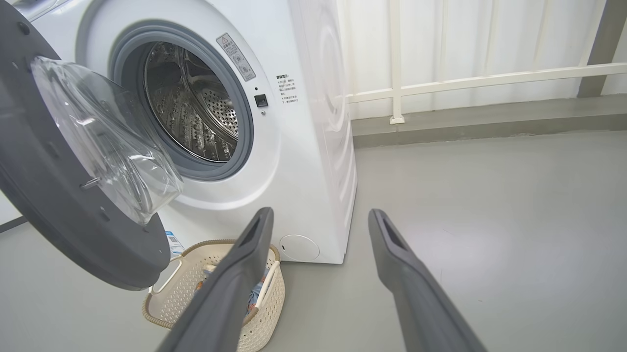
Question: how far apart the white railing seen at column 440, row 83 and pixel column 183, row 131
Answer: 100 cm

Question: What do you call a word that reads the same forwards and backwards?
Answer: A palindrome

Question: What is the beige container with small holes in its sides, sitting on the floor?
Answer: It is a laundry basket.

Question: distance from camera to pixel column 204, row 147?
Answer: 57 cm

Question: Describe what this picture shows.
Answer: A white front-loading washing machine stands with its round door open on a grey floor, with a beige basket below it, a pale railing along the wall, and two dark gripper fingers in the foreground.

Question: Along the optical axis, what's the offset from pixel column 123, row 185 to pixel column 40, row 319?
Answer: 32 cm

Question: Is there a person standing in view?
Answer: No, nobody is visible.

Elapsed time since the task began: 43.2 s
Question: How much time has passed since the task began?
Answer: 43.2 seconds have passed since the task began.

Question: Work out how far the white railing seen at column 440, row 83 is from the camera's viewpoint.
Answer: 102 cm

